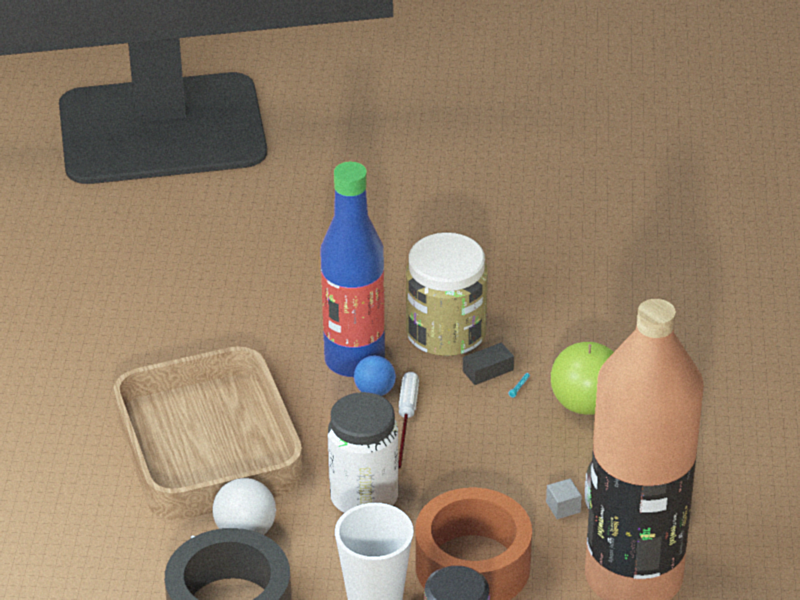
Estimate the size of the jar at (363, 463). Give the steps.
True span: about 10.3 cm
Opposite edges: (363, 392), (363, 504)
Span in pixels = 504 - 392 = 112 px
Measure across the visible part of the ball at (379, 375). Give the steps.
True span: about 3.8 cm
Opposite edges: (355, 370), (394, 378)
Span in pixels = sqrt((394 - 355)^2 + (378 - 370)^2) = 40 px
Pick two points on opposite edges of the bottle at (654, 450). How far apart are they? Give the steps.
True span: about 8.7 cm
Opposite edges: (593, 446), (696, 453)
Span in pixels = sqrt((696 - 593)^2 + (453 - 446)^2) = 103 px
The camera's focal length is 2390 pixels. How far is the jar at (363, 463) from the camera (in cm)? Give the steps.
Distance = focal length * true span / span in pixels = 2390 * 10.3 / 112 = 219.8 cm
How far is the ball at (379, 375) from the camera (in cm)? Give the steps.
Distance = focal length * true span / span in pixels = 2390 * 3.8 / 40 = 227.1 cm
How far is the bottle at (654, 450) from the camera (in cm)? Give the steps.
Distance = focal length * true span / span in pixels = 2390 * 8.7 / 103 = 201.9 cm
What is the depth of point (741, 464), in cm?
223.7
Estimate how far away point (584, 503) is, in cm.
220.0
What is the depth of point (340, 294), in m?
2.263
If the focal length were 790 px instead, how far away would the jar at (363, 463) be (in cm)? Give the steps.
Distance = focal length * true span / span in pixels = 790 * 10.3 / 112 = 72.7 cm
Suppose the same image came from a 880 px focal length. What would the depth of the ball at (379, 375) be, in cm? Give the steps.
Distance = focal length * true span / span in pixels = 880 * 3.8 / 40 = 83.6 cm
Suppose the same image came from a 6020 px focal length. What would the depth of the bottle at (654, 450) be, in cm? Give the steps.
Distance = focal length * true span / span in pixels = 6020 * 8.7 / 103 = 508.5 cm
